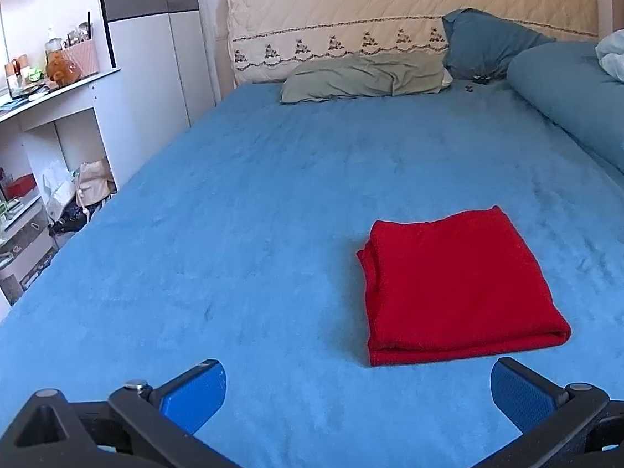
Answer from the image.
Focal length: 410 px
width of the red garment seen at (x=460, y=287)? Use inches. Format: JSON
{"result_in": 9.0}
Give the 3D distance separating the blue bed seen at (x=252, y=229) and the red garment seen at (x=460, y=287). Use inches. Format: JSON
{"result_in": 14.7}
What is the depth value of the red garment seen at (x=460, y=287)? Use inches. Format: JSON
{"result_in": 19.7}
